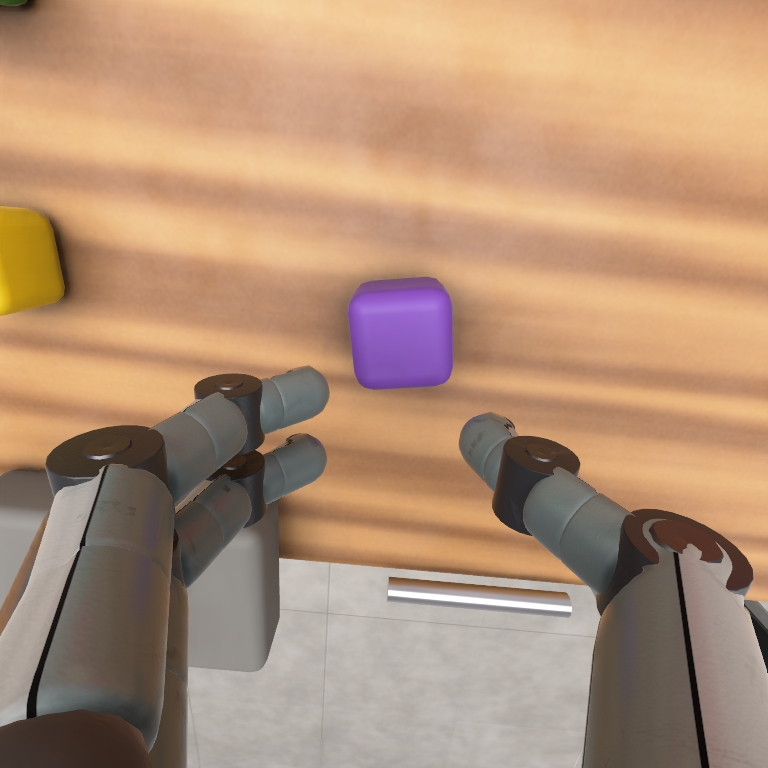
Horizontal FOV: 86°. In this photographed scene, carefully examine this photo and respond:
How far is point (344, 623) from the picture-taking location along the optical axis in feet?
4.442

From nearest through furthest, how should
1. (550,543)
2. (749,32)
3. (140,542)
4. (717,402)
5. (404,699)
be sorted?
1. (140,542)
2. (550,543)
3. (749,32)
4. (717,402)
5. (404,699)

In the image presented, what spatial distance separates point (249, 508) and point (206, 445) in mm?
29

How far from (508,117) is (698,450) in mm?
191

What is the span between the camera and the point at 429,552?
24.9 centimetres

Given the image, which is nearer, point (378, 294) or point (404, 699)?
point (378, 294)

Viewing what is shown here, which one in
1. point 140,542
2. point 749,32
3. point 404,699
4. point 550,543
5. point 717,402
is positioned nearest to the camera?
point 140,542

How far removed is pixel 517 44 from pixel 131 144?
0.159 meters

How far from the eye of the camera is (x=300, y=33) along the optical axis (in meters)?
0.156

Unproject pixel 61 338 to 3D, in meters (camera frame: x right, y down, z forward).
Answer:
(-0.161, -0.023, 0.205)

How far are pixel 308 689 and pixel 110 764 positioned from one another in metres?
1.824

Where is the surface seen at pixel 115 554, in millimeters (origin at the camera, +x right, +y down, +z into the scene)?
(-34, 21, 51)

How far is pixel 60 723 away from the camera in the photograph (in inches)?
1.37

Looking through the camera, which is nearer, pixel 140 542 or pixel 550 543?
pixel 140 542

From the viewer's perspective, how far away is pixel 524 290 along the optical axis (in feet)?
0.620

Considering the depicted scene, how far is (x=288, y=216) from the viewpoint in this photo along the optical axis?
180 mm

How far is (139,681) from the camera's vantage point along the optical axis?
42mm

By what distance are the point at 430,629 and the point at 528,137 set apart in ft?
4.908

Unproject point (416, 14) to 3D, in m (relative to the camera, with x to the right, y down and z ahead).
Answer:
(0.012, -0.137, 0.152)

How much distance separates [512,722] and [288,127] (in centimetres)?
198.6

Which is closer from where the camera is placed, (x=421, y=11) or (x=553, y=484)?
(x=553, y=484)

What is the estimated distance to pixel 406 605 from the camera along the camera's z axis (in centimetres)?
131.4

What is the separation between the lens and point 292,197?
177 millimetres
